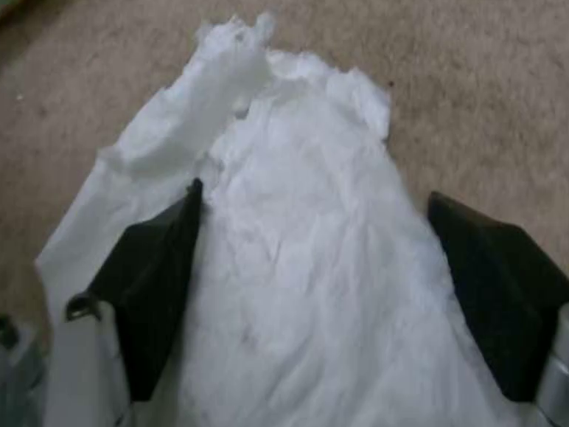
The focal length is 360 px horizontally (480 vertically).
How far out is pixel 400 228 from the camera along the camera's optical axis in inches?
5.14

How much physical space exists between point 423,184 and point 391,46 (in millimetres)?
64

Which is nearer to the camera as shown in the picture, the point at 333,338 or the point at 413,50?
the point at 333,338

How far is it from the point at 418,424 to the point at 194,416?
0.221ft

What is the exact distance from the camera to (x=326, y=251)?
0.417 feet

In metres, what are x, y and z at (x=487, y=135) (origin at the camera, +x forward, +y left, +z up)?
(0.162, -0.092, 0.027)

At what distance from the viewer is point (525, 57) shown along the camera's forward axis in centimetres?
18.0

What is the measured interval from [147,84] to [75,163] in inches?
1.71

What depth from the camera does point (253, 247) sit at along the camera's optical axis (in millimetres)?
131

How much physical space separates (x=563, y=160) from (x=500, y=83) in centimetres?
3.9

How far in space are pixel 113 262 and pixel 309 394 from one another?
0.064m

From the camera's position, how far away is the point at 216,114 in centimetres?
15.2

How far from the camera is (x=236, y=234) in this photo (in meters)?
0.133

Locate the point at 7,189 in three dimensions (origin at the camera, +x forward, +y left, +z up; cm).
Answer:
(15.8, 12.0, 0.8)

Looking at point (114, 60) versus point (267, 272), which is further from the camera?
point (114, 60)

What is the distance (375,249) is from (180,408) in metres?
0.075

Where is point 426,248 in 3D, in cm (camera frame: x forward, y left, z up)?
(12.8, -5.0, -0.9)

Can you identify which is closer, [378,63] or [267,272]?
[267,272]

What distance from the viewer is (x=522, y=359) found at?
8.8cm

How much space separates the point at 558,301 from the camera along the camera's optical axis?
3.34 inches

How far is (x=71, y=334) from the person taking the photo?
0.250ft
